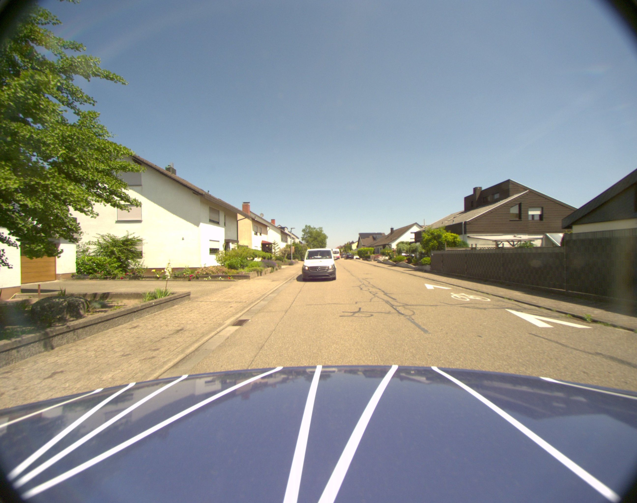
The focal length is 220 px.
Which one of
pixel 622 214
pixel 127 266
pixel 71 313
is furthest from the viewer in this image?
pixel 127 266

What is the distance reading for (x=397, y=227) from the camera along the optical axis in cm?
5311

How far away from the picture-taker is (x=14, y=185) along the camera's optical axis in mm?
3247

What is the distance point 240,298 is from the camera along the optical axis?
844 cm

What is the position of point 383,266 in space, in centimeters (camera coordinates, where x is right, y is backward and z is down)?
(654, -2281, 123)

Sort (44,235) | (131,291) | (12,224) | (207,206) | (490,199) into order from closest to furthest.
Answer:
(12,224) < (44,235) < (131,291) < (207,206) < (490,199)

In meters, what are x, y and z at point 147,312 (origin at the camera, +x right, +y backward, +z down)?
(-4.31, -5.60, 1.45)

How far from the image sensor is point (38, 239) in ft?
13.1

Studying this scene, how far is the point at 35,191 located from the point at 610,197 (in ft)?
66.6

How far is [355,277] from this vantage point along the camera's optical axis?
45.1 feet

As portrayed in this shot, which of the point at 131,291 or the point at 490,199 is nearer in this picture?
the point at 131,291

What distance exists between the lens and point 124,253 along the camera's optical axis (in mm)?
15035

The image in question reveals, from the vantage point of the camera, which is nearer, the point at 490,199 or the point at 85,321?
the point at 85,321

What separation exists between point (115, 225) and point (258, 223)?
16.2m

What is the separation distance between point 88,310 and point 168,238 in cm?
1266

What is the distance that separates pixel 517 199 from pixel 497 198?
302cm

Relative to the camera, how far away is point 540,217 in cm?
2088

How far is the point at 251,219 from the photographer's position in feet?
94.7

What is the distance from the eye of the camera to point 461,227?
20.4 metres

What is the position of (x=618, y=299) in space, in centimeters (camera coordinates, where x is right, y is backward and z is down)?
(773, -578, 117)

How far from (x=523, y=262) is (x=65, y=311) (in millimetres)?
14230

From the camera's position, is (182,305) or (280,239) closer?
(182,305)

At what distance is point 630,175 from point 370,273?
43.0 feet
